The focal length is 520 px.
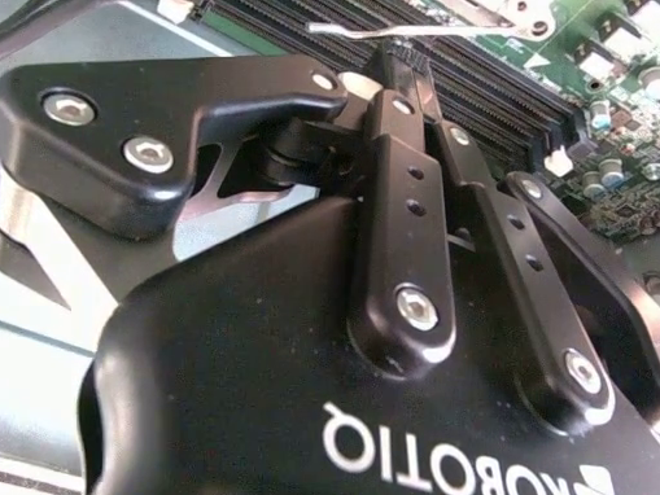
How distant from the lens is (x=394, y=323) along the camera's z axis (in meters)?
0.060

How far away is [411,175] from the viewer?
0.286 feet

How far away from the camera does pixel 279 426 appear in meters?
0.051

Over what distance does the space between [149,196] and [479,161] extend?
0.072 m

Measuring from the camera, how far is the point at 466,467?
5.6 centimetres

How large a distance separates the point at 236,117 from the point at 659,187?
19.3 cm

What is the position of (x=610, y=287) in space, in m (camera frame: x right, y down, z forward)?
(0.051, 0.007, 0.093)

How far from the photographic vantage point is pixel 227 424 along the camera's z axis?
4.9 centimetres

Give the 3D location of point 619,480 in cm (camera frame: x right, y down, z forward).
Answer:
(3.6, 2.9, 6.4)

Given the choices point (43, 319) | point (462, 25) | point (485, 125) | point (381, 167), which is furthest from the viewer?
point (485, 125)

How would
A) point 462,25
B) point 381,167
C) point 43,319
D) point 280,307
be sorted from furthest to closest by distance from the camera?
point 462,25 → point 43,319 → point 381,167 → point 280,307

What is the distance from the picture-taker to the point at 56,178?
0.068m

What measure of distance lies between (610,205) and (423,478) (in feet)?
0.681

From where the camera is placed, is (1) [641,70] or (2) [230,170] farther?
(1) [641,70]

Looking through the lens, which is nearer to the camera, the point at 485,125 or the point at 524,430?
the point at 524,430

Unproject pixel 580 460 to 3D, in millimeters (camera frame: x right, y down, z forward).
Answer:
(30, 26, 63)

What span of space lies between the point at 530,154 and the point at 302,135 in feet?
0.404

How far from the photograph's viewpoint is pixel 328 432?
0.173 ft

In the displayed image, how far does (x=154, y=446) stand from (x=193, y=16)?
0.507 feet

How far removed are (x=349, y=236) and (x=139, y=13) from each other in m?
0.144

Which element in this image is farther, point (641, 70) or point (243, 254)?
point (641, 70)

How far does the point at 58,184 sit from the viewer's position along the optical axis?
0.068m

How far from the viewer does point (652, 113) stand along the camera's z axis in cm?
18.0
